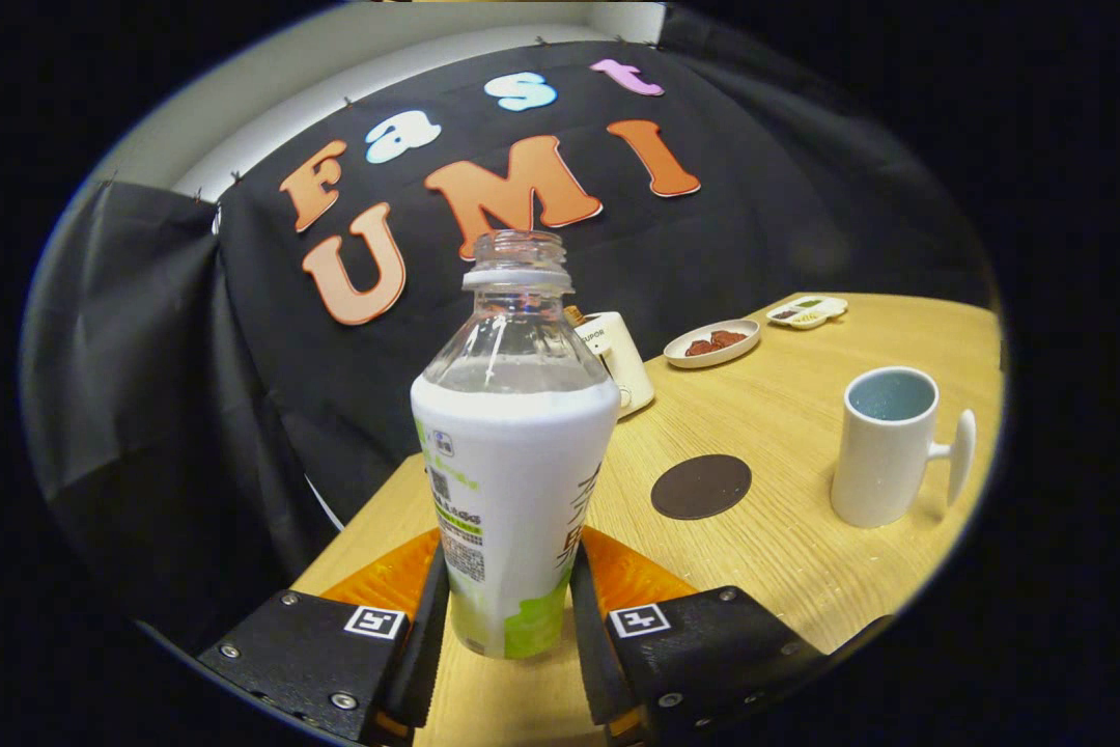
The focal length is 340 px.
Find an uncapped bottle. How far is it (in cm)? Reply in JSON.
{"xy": [513, 458], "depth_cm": 7.7}
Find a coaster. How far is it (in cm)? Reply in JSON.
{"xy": [701, 487], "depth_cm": 22.7}
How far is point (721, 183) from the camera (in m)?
0.634
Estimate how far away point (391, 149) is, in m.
0.700
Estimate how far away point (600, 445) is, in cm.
8.6
